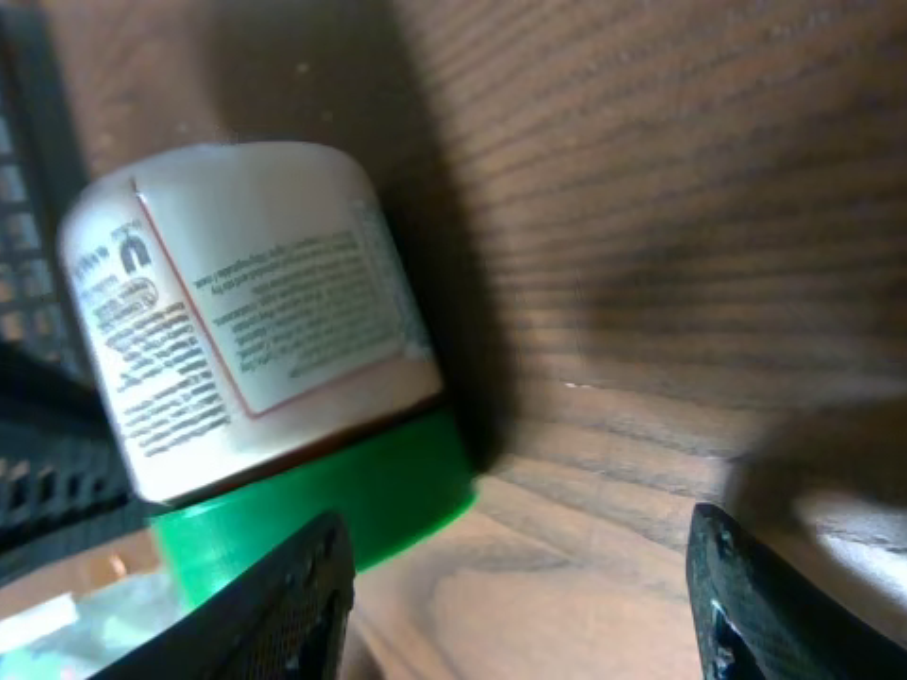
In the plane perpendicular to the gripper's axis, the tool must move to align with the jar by four centimetres to the left and three centimetres up.
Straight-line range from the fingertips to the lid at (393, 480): three centimetres.
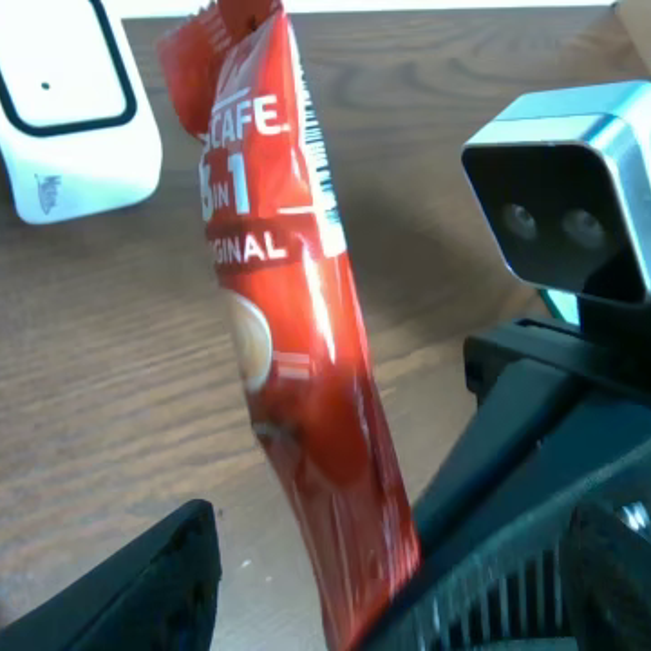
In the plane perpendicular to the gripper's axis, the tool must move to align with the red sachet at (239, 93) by two centimetres to the left and seven centimetres up.
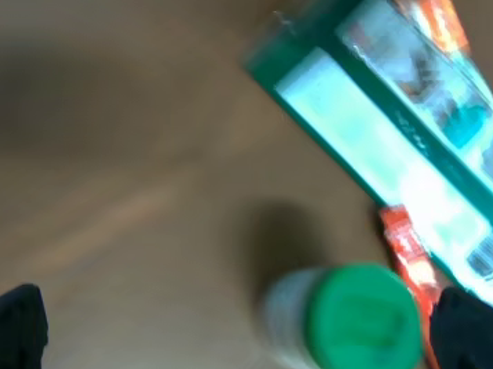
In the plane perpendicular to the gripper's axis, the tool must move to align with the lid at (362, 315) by seven centimetres to the right and eleven centimetres down.
